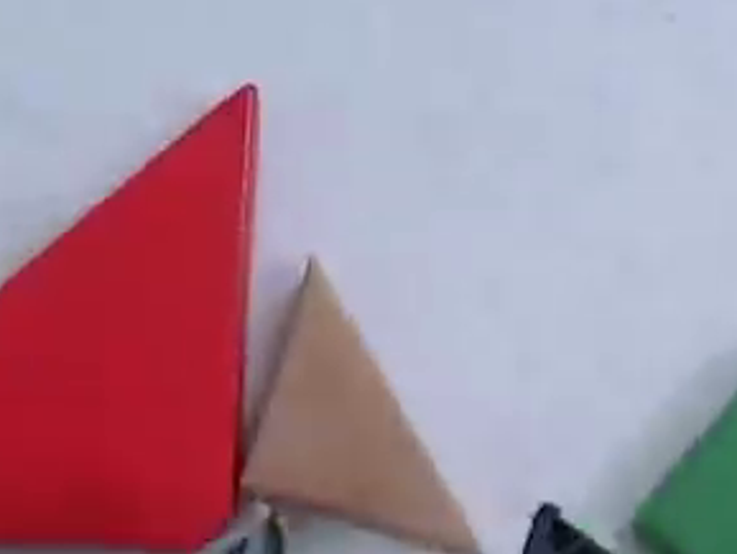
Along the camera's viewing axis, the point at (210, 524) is 15 cm out.
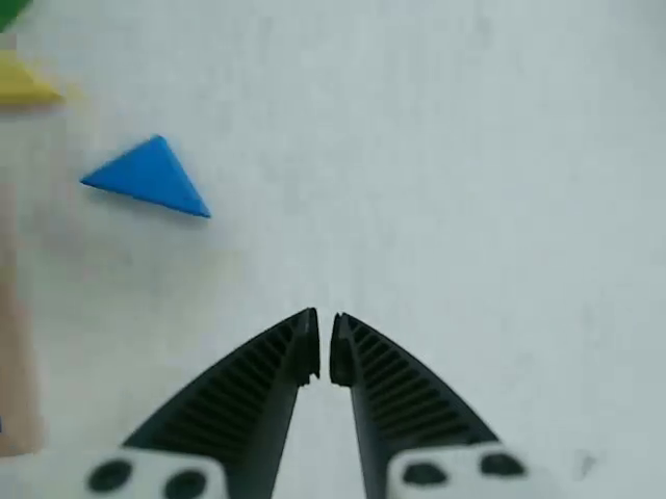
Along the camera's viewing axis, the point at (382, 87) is 19 cm out.
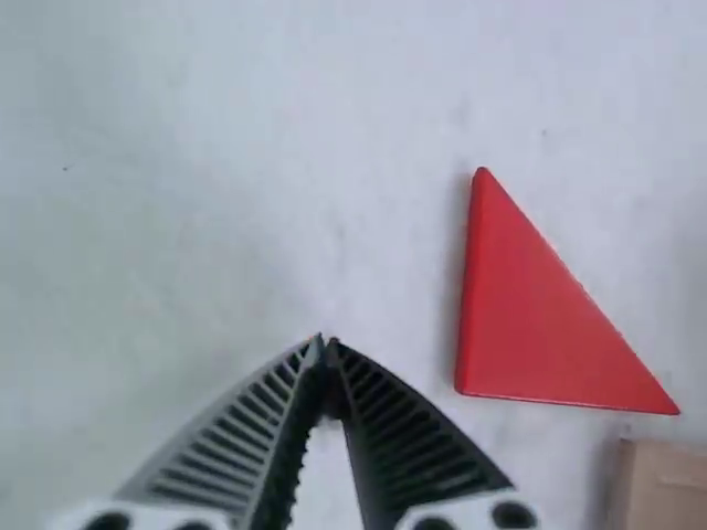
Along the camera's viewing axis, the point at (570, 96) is 16 cm out.
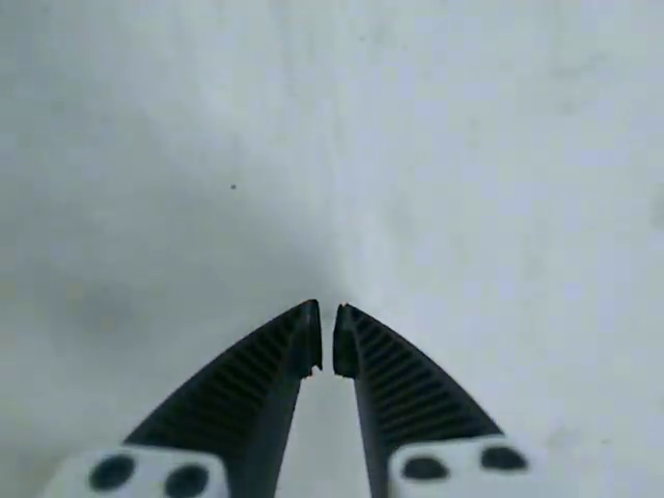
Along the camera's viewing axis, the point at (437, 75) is 11 cm out.
